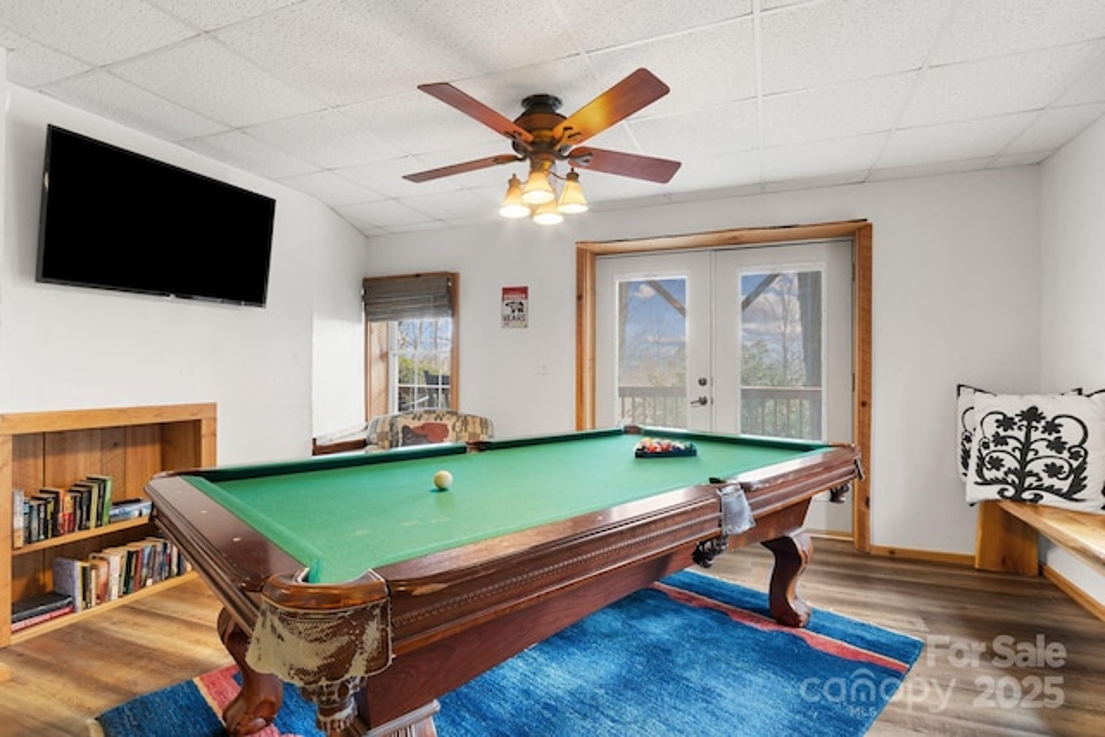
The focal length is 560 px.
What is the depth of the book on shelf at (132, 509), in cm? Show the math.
Edges: (108, 513), (151, 506)
Actual size ≈ 22.3 cm
Size in the image = √((151 − 108)² + (513 − 506)²) = 44 px
Depth = focal length × actual size / size in the image = 560 × 22.3 / 44 = 283.8 cm
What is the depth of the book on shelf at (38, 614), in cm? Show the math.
Edges: (10, 620), (72, 598)
Actual size ≈ 29.0 cm
Size in the image = √((72 − 10)² + (620 − 598)²) = 66 px
Depth = focal length × actual size / size in the image = 560 × 29.0 / 66 = 246.1 cm
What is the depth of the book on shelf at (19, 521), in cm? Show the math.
Edges: (19, 489), (18, 547)
Actual size ≈ 25.1 cm
Size in the image = √((19 − 18)² + (547 − 489)²) = 58 px
Depth = focal length × actual size / size in the image = 560 × 25.1 / 58 = 242.3 cm
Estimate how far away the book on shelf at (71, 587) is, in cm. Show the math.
Edges: (75, 559), (75, 611)
Actual size ≈ 24.2 cm
Size in the image = 611 − 559 = 52 px
Depth = focal length × actual size / size in the image = 560 × 24.2 / 52 = 260.6 cm
